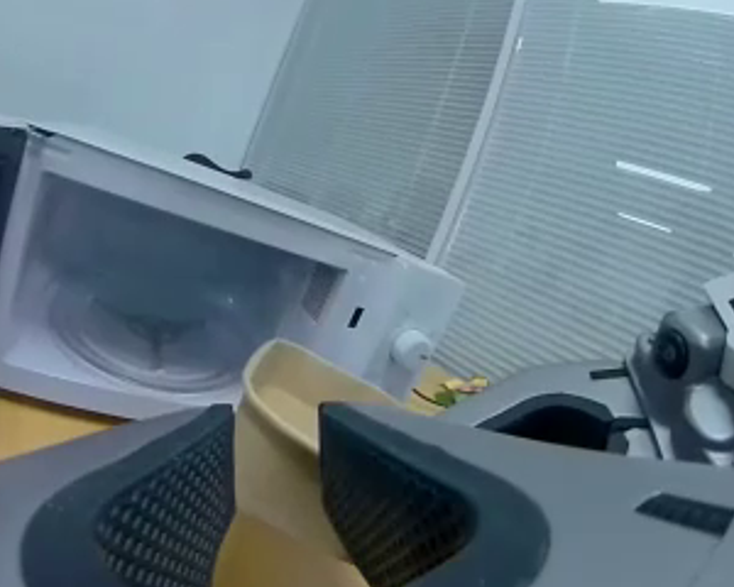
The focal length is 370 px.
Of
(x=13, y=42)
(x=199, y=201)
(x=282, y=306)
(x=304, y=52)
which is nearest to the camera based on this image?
(x=199, y=201)

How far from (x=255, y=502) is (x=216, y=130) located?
1754 millimetres

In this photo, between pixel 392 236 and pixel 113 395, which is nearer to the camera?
pixel 113 395

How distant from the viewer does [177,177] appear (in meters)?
0.239

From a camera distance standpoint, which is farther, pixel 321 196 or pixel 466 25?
pixel 321 196

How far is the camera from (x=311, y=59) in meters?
1.422

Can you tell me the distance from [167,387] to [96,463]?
0.296m

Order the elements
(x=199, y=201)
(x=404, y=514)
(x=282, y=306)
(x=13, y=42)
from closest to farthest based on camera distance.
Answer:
(x=404, y=514), (x=199, y=201), (x=282, y=306), (x=13, y=42)

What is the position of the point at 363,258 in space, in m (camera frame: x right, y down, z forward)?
(-0.003, -0.033, 0.350)

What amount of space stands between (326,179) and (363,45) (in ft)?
1.876

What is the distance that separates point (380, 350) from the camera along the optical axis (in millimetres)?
380

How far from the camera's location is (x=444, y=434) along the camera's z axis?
0.085 m

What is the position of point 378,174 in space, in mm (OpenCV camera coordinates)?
(45, -387, 1187)

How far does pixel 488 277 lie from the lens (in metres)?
0.963

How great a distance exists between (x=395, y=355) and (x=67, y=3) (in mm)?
1757

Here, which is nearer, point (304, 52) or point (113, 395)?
point (113, 395)

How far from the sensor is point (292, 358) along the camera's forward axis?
0.277m

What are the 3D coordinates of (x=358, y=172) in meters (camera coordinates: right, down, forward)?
(-0.020, -0.414, 1.234)

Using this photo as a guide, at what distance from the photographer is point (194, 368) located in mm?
373

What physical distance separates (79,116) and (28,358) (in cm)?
145.4

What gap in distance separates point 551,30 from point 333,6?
101.5 cm

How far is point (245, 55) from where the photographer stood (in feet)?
4.869

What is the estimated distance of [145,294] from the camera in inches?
17.22
